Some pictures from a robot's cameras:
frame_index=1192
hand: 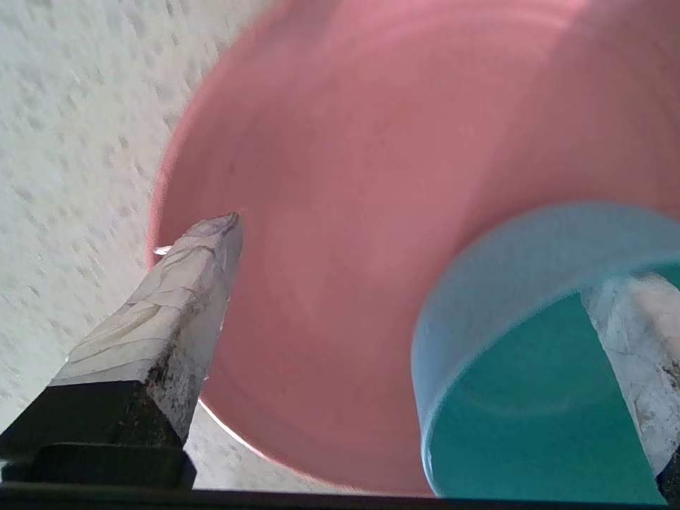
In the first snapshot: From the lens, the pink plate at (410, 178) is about 0.148 m away.
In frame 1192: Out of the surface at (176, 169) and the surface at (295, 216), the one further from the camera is the surface at (295, 216).
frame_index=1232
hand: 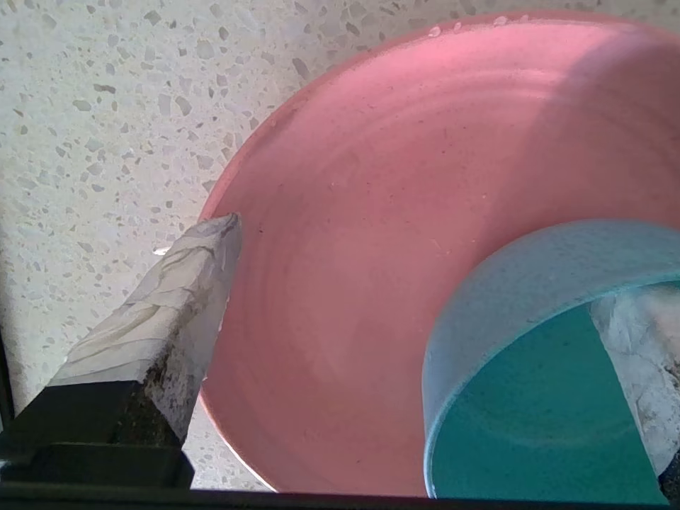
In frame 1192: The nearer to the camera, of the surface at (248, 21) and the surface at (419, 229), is the surface at (248, 21).
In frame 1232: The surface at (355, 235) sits 0.155 m from the camera.
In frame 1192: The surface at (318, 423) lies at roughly 0.179 m from the camera.
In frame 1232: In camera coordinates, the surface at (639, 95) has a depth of 0.126 m.
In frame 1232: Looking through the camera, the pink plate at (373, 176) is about 0.146 m away.
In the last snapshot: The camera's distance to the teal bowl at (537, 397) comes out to 0.162 m.
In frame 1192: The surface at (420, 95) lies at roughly 0.136 m from the camera.
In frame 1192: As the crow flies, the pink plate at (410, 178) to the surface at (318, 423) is 0.100 m.
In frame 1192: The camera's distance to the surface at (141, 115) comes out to 0.142 m.
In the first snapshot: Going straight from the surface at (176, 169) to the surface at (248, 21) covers 0.047 m.
